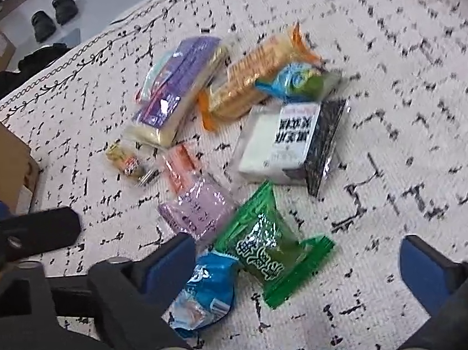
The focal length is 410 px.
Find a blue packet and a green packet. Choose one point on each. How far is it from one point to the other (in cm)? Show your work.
Blue packet: at (201, 296), depth ≈ 22.0 cm
Green packet: at (268, 252), depth ≈ 22.4 cm
Gap across the image ≈ 4.7 cm
Depth gap = 22.4 - 22.0 = 0.4 cm
Distance = √(gap across the image² + depth gap²) = √(4.7² + 0.4²) = 4.7 cm
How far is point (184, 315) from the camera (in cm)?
22.0
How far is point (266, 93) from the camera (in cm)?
31.8
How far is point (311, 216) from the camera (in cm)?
25.2
